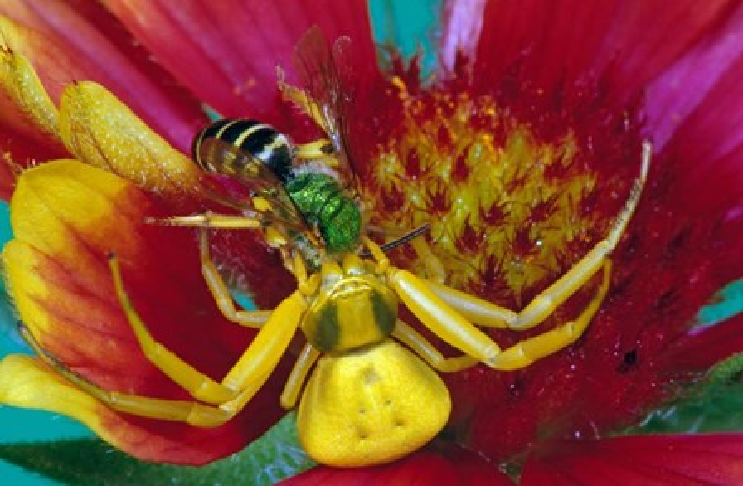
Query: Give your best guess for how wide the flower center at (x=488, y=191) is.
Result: 1 centimeter
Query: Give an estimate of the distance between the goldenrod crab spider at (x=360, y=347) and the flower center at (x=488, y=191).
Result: 2 centimeters
